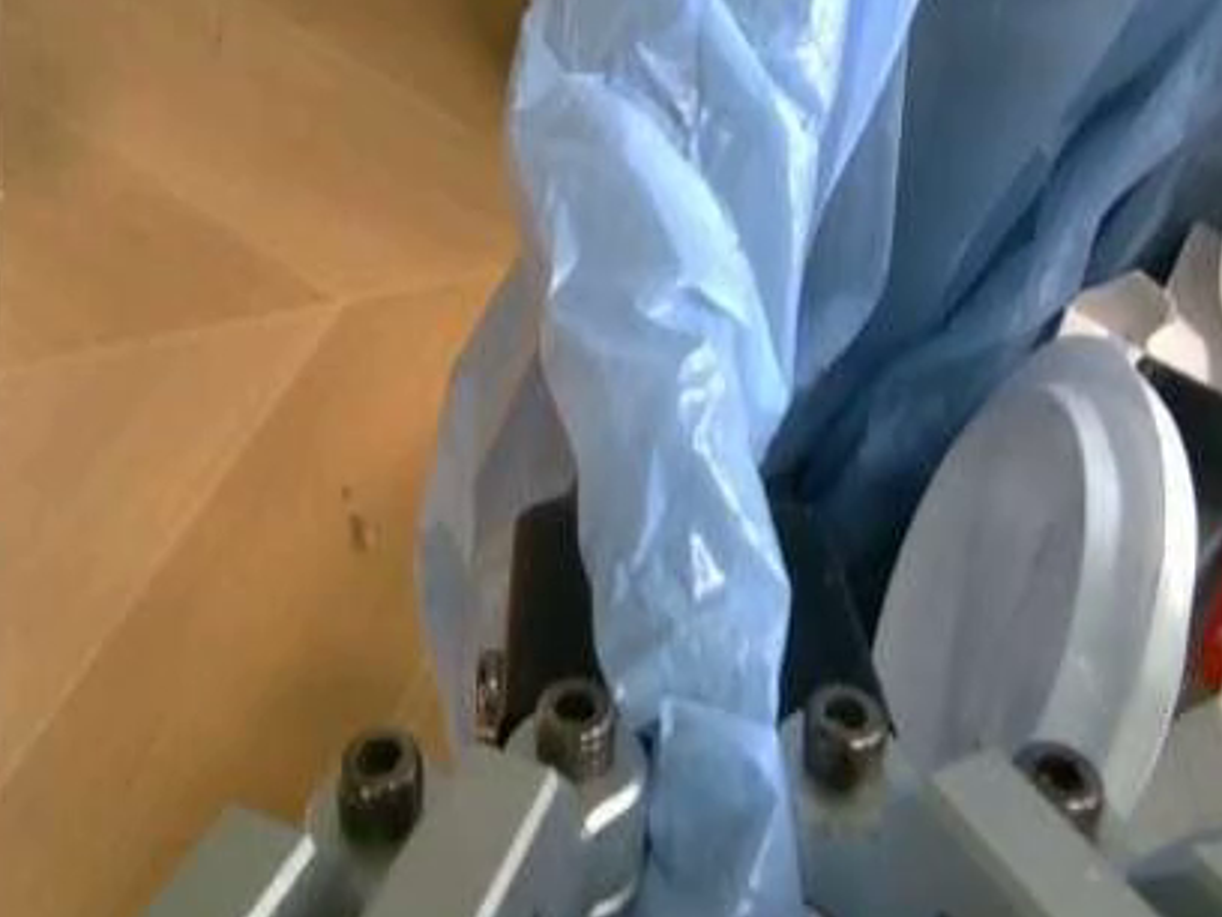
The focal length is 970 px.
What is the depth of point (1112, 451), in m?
0.15
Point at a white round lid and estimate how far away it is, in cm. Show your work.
Location: (1037, 609)
Endpoints: (909, 530), (1189, 596)
Apparent span = sqrt((1189 - 909)^2 + (596 - 530)^2) = 288 px
Real span ≈ 4.5 cm
Depth = focal length * real span / apparent span = 970 * 4.5 / 288 = 15.2 cm
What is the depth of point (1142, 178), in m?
0.17
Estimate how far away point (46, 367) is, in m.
0.54
